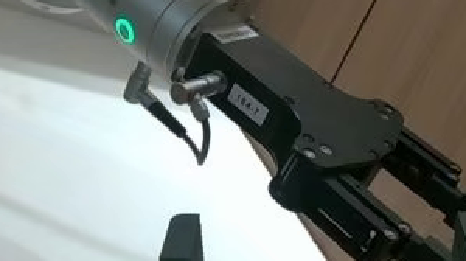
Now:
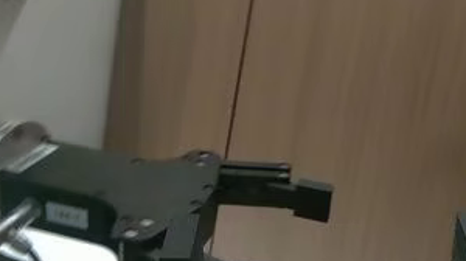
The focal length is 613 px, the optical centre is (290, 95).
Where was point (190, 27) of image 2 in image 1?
out of view
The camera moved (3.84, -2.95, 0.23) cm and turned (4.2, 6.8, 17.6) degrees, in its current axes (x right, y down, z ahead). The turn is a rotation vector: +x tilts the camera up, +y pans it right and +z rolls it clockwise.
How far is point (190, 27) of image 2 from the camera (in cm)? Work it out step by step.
In image 1: out of view, so can't triangulate
Depth by eye ≈ 78.5 cm
